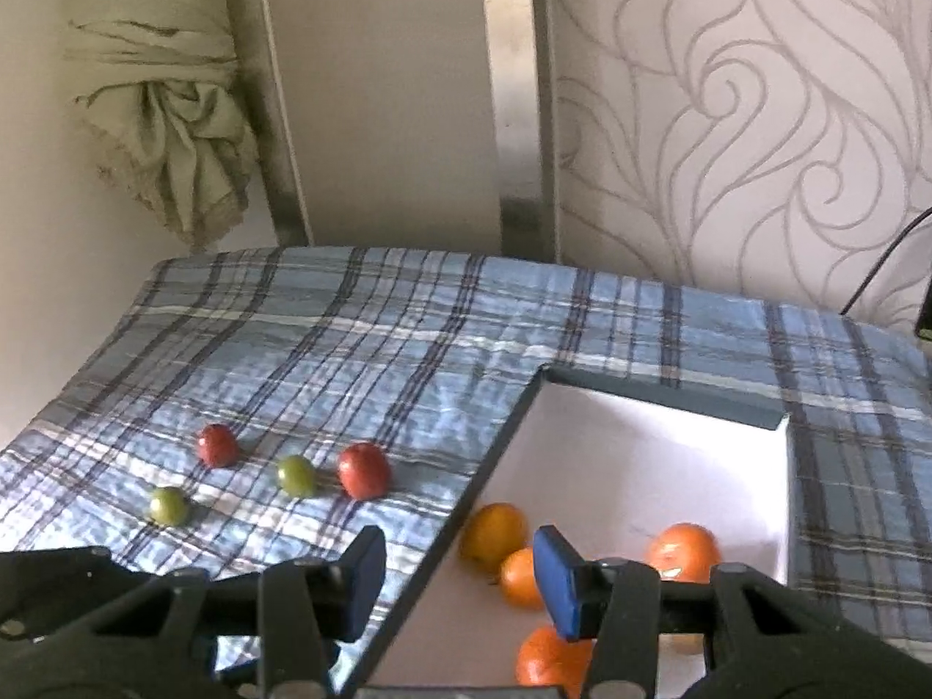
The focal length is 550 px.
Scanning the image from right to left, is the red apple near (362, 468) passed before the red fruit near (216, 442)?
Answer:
Yes
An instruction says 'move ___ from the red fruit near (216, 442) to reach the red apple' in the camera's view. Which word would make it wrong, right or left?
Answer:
Left
